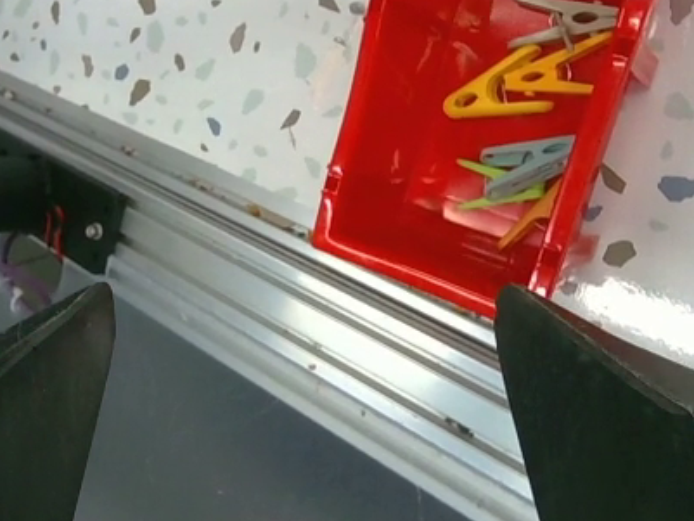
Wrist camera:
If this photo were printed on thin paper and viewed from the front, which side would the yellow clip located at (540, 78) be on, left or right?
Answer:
Right
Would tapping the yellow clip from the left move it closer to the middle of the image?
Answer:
No
